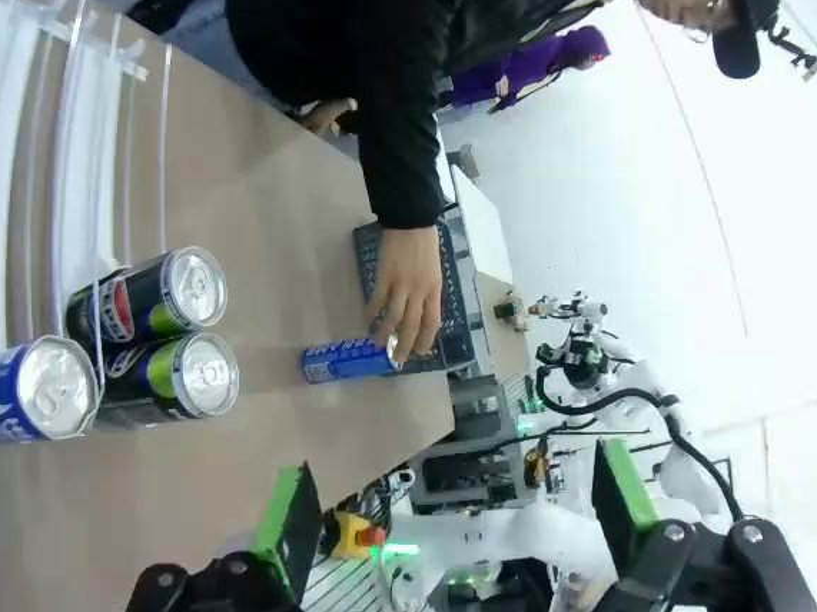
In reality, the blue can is 5.1 cm wide.
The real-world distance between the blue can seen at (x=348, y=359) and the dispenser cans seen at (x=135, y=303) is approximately 36.8 cm.
